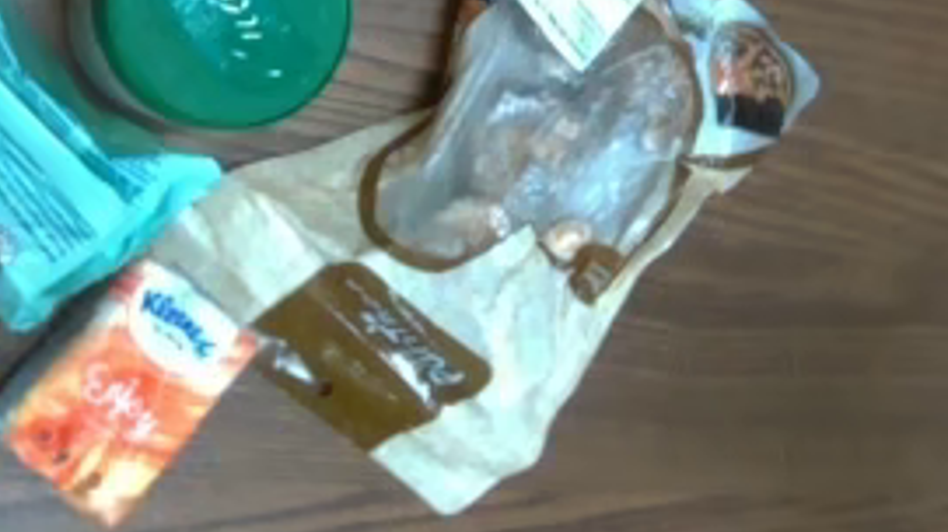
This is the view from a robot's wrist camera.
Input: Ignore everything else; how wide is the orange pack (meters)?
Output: 0.047 m
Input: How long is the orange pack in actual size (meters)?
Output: 0.073 m
